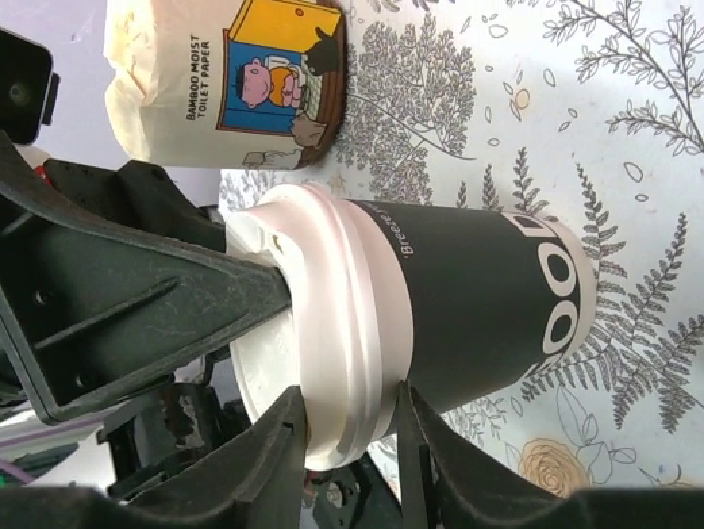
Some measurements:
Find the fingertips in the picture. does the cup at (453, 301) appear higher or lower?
higher
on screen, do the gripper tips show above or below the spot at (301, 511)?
above
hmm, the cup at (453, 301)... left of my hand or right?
right
